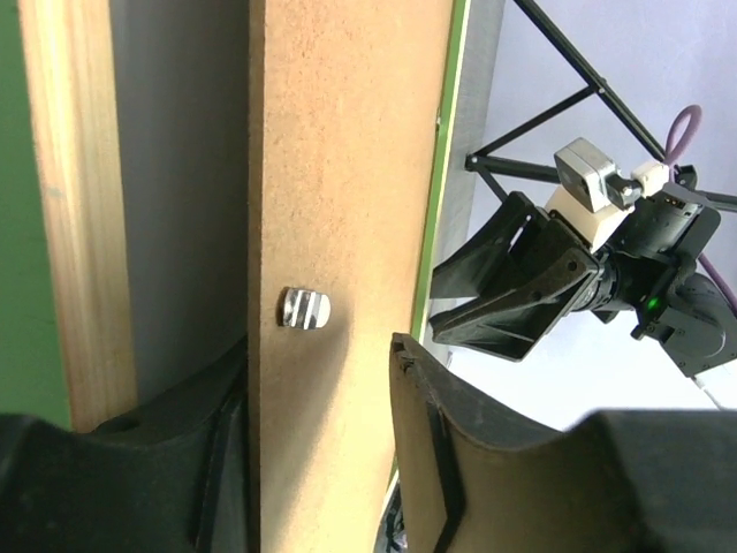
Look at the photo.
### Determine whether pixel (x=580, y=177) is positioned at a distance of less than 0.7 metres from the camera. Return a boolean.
true

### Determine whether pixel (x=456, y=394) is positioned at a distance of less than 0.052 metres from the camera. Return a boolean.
false

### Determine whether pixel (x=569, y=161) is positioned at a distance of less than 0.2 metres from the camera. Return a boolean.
false

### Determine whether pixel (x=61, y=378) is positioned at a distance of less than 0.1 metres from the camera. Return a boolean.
true

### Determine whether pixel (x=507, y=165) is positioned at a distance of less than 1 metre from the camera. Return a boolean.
true

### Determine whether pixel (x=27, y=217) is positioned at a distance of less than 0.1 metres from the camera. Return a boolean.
true

